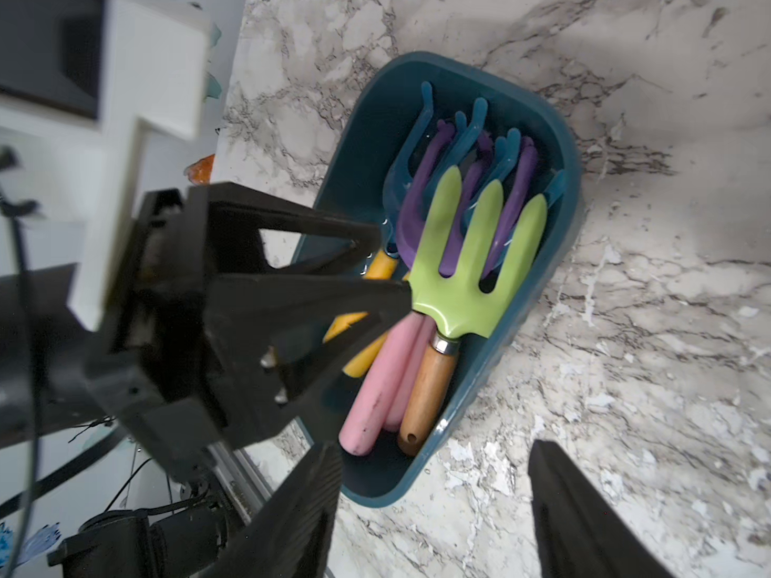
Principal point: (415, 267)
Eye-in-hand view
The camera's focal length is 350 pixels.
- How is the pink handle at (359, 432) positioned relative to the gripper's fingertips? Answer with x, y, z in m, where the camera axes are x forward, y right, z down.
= (0.144, -0.044, 0.055)
